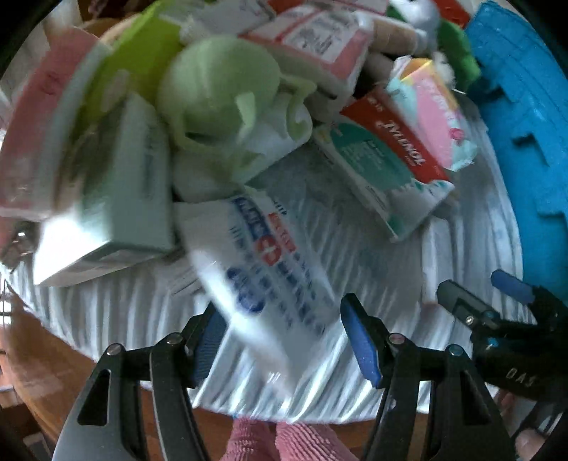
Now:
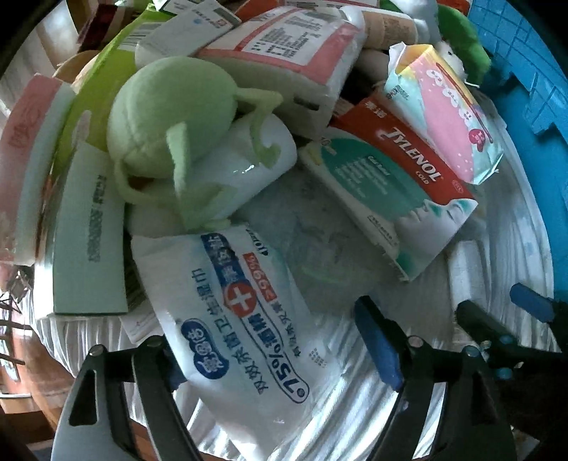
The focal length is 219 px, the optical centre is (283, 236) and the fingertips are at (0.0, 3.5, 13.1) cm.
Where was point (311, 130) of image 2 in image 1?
[325, 115]
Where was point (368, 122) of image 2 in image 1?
[369, 114]
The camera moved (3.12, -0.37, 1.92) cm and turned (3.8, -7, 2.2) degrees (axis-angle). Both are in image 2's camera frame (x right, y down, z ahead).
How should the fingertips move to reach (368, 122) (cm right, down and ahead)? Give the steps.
Same point in image 1: (369, 114)
Lens distortion: too large to triangulate
Depth by eye ≈ 12.2 cm
Right of the camera ≈ 5.6 cm
Down from the camera ≈ -7.5 cm
From the fingertips = (right, down, depth) - fingertips = (5.6, -7.5, 12.2) - (0.0, 3.5, 13.1) = (5.6, -11.0, -0.9) cm
Between the fingers? no
